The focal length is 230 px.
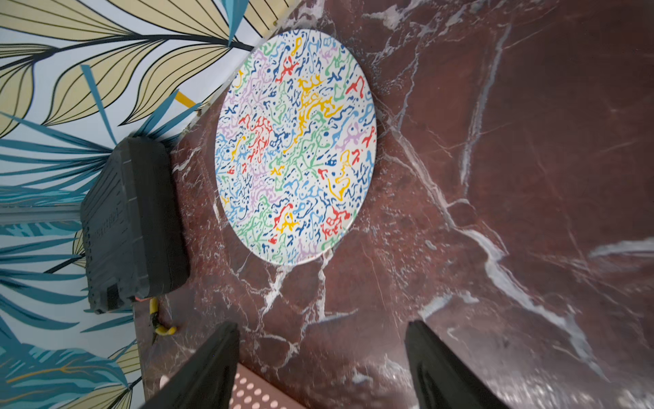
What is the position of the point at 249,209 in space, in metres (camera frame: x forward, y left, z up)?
(0.328, 0.103, -0.011)

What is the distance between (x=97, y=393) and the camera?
57.1 cm

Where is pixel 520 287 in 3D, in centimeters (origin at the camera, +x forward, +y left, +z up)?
(16.9, -14.7, -5.9)

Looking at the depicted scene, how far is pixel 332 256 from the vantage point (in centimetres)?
26.1

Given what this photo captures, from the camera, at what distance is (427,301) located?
0.204m

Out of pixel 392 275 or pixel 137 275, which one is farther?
pixel 137 275

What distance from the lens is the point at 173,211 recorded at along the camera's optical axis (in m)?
0.439

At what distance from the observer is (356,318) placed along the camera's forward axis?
244 mm

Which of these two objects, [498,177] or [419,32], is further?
[419,32]

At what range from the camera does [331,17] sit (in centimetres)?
25.6

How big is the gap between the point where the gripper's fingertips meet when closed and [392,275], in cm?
14.5

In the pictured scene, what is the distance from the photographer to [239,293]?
355mm

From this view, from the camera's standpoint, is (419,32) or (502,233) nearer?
(502,233)

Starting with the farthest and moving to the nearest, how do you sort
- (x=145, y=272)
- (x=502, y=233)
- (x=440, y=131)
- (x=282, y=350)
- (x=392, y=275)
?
(x=145, y=272) > (x=282, y=350) > (x=392, y=275) > (x=440, y=131) > (x=502, y=233)

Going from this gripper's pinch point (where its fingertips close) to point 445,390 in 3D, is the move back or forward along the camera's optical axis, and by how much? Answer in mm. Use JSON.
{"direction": "back", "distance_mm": 26}

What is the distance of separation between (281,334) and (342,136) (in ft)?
0.821

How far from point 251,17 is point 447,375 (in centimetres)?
39.8

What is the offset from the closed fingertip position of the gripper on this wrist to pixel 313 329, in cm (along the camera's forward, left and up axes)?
(18.1, 1.1, -9.3)

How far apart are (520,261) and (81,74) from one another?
0.537 meters

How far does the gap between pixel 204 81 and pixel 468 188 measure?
41.1cm

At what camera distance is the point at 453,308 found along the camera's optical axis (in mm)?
193

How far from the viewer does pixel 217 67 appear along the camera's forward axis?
367 millimetres

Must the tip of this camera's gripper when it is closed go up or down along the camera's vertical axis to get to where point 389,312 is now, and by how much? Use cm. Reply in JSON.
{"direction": "down", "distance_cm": 5.0}

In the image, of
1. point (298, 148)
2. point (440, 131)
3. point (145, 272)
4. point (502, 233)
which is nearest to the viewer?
point (502, 233)

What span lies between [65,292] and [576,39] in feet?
3.213

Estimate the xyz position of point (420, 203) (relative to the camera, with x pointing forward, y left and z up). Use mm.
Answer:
(206, -89, -2)

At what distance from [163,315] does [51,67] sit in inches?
17.65
